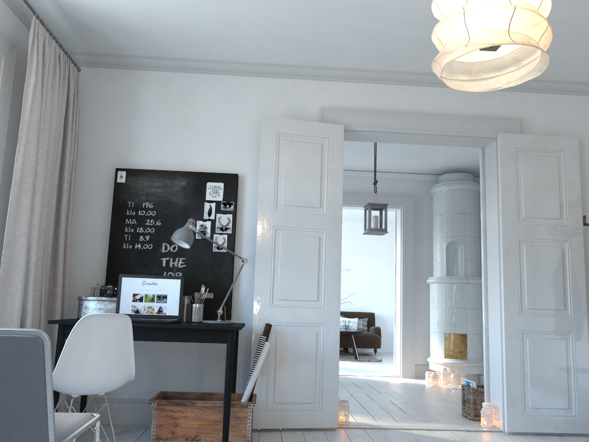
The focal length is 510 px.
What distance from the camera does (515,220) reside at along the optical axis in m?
4.05

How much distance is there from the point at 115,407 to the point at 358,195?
14.6 ft

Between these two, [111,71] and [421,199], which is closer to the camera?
[111,71]

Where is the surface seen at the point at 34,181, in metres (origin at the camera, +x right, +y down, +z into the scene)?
(-1.64, -0.31, 3.20)

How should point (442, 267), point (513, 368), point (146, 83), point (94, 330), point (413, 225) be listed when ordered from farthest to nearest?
point (413, 225) → point (442, 267) → point (146, 83) → point (513, 368) → point (94, 330)

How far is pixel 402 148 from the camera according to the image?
6.13m

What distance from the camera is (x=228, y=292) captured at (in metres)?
3.68

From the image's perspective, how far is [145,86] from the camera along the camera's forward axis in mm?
4129

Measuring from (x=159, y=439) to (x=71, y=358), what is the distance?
965 millimetres

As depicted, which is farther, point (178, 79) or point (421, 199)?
point (421, 199)

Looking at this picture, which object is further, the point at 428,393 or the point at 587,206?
the point at 428,393

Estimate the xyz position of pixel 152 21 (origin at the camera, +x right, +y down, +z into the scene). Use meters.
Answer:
(-0.99, -1.45, 3.55)

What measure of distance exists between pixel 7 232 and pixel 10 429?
5.89 ft

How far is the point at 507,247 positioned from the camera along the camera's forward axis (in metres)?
4.02

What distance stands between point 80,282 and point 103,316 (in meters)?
1.46

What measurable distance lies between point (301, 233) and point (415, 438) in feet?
5.51

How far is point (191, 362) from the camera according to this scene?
383 cm

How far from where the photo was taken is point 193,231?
3.55 metres

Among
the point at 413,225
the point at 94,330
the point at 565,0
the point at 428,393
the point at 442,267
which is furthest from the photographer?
the point at 413,225

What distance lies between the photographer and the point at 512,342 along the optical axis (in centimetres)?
391

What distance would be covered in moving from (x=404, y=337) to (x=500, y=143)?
3.52 metres

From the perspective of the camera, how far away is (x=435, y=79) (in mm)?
4195

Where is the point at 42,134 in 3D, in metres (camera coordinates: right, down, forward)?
(-1.63, -0.62, 3.30)
